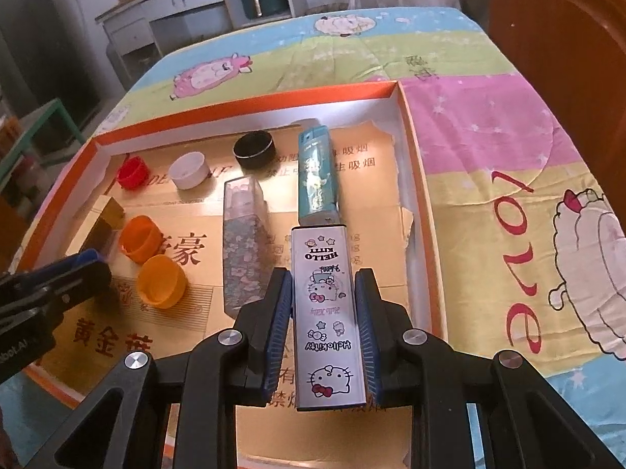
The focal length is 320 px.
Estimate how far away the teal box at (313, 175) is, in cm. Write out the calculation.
Actual size: about 2.3 cm
Edges: (298, 176), (336, 174)
Apparent size = sqrt((336 - 298)^2 + (176 - 174)^2) = 38 px
Distance = focal length * actual size / apparent size = 320 * 2.3 / 38 = 19.4 cm
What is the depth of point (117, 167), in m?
0.26
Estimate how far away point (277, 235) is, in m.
0.17
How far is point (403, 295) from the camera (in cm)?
14.0
